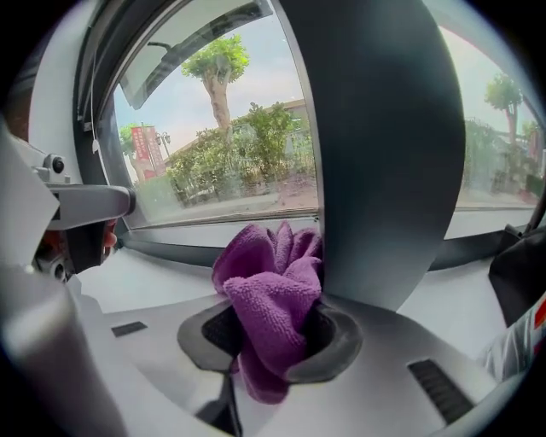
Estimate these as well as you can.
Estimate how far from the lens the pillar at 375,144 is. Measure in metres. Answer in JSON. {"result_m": 0.036}
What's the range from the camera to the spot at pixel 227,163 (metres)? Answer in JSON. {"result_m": 0.199}
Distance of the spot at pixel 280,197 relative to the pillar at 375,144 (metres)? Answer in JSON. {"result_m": 0.167}
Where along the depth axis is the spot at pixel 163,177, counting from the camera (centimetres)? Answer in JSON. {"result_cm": 25.4}
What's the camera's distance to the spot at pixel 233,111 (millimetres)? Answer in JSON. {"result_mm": 156}
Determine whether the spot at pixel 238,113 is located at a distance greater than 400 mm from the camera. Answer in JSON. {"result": false}
